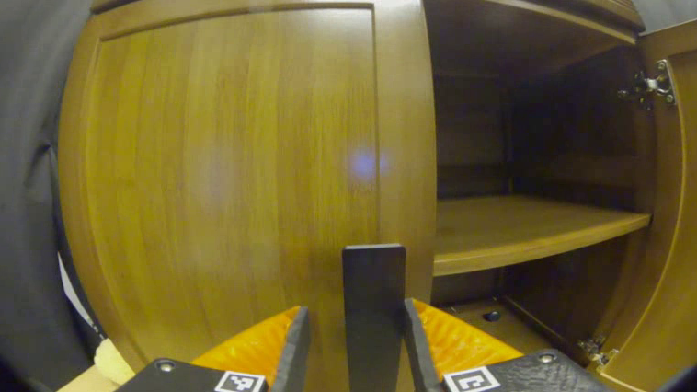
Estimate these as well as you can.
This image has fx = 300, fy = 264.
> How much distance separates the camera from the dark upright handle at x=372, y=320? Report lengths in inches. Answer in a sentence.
The dark upright handle at x=372, y=320 appears at a camera distance of 3.7 inches.
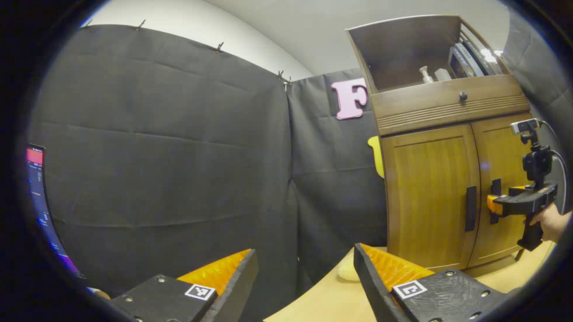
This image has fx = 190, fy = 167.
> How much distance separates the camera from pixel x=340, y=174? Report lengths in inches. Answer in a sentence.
Pixel x=340, y=174 appears at a camera distance of 25.7 inches.
